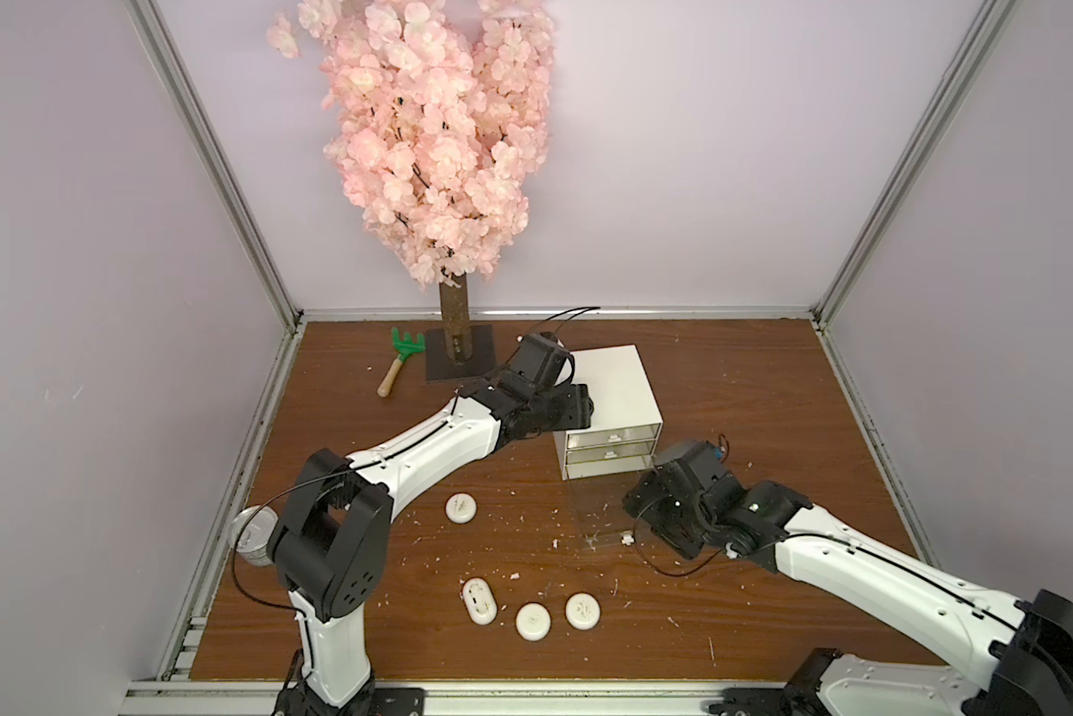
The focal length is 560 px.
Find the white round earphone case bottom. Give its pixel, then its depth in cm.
(533, 620), 81.2 cm
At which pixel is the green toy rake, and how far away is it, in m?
(405, 347), 1.186 m
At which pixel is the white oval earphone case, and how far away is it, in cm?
(481, 600), 83.0 cm
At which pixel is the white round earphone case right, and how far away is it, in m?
(583, 607), 0.820 m
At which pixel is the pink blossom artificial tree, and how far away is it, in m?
(438, 135), 0.666 m
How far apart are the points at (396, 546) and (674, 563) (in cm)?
44.5
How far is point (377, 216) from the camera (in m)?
0.809
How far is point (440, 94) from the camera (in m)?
0.641
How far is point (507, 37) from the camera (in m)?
0.745
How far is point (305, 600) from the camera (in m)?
0.529
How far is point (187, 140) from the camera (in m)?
0.914
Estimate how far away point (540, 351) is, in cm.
69.8
